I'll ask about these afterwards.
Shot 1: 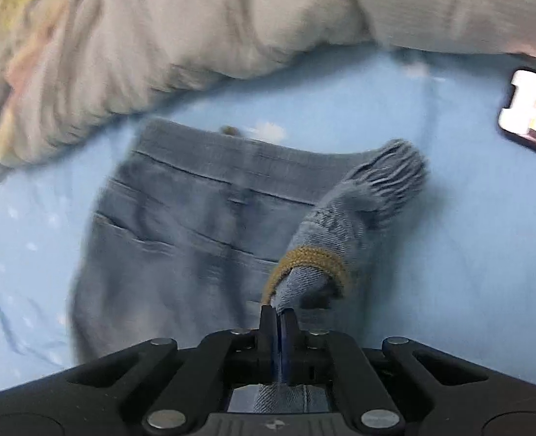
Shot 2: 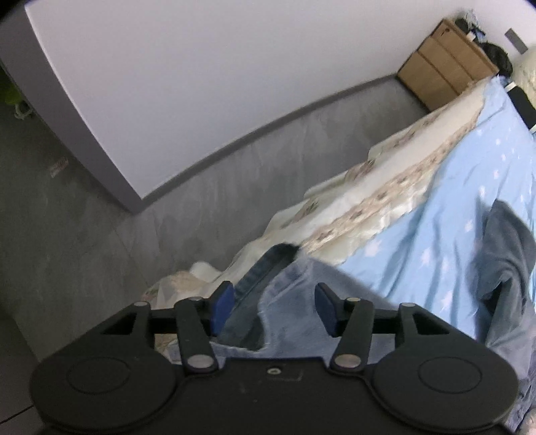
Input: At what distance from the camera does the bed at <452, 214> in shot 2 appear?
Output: 333 millimeters
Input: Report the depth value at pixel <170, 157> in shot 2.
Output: 669 millimeters
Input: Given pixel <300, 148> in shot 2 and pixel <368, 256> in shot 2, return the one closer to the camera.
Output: pixel <368, 256> in shot 2
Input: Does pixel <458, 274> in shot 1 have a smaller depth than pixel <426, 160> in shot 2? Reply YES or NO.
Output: YES
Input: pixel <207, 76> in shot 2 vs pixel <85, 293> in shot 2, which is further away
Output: pixel <85, 293> in shot 2
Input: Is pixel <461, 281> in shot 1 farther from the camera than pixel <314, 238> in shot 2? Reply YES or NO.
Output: NO
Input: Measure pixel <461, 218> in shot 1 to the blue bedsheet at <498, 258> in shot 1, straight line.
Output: 43 millimeters
